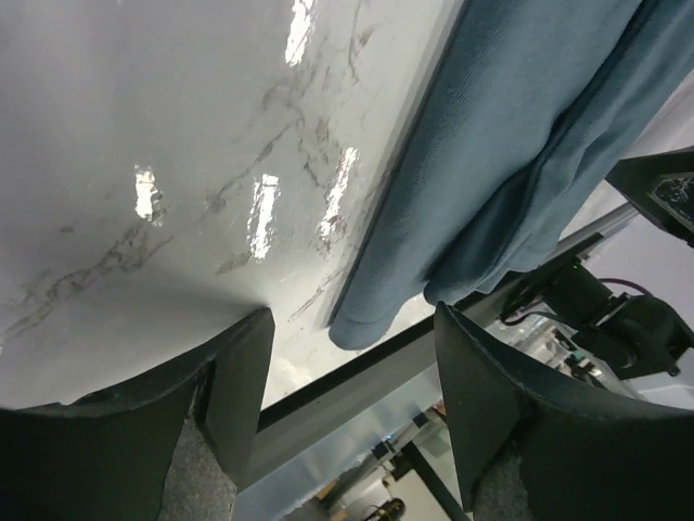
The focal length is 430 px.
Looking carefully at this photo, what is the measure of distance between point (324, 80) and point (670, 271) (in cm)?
80.9

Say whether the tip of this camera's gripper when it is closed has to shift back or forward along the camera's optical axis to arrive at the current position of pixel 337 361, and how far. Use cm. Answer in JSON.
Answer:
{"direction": "forward", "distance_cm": 10.4}

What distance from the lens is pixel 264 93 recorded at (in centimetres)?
8.3

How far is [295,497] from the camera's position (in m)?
0.590

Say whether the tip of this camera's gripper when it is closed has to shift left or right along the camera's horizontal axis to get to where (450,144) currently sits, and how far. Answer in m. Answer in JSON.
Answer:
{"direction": "right", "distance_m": 0.029}

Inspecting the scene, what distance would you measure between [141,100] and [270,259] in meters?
0.065

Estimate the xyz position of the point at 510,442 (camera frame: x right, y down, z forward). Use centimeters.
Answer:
(2.8, 3.2, 7.5)

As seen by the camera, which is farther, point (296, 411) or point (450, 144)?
point (296, 411)

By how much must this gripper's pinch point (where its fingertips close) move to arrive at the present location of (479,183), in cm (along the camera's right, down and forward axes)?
(4.9, -4.8, 0.9)

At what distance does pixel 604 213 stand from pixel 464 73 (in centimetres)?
45.1

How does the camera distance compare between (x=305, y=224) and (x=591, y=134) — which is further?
(x=591, y=134)

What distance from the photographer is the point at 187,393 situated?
3.08 inches

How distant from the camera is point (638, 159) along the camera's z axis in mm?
303

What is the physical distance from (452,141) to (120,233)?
0.087 meters

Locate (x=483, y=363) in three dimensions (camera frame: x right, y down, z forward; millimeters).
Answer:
(28, 22, 92)

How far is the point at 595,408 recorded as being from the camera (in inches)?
2.43

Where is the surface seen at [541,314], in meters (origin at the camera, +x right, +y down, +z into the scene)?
(0.211, 0.058, 0.475)

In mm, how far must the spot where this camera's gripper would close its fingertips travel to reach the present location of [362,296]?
22

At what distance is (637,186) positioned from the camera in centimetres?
31.0

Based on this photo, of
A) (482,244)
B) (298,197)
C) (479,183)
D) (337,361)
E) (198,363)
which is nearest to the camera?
(198,363)

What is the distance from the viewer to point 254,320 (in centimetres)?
12.8

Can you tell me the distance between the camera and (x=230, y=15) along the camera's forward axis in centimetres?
6.8

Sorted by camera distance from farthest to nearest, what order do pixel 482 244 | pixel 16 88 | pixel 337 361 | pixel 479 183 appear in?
pixel 337 361, pixel 482 244, pixel 479 183, pixel 16 88

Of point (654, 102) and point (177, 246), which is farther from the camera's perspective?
point (654, 102)

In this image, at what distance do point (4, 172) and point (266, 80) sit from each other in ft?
0.149

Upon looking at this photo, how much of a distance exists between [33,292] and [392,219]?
97 mm

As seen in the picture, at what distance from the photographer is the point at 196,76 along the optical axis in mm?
72
